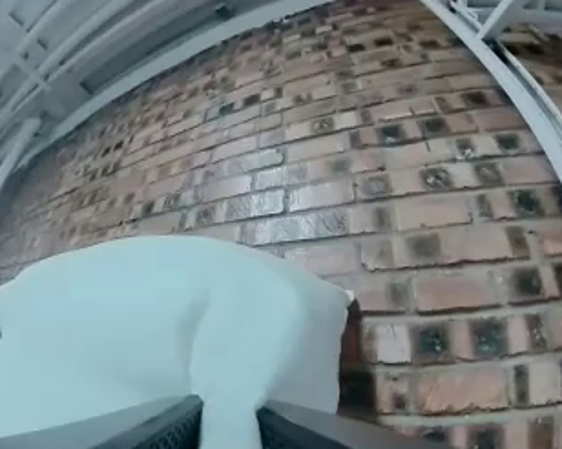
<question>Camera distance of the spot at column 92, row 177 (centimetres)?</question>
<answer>About 85.0cm</answer>
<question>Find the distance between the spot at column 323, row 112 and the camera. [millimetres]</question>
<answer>About 596mm</answer>
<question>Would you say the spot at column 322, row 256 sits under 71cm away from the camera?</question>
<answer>Yes</answer>
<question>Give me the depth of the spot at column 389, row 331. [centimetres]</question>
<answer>About 33.2cm</answer>
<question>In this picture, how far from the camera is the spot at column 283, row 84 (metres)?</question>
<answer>About 0.708m</answer>
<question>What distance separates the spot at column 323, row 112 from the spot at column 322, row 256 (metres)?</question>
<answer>About 0.341m</answer>
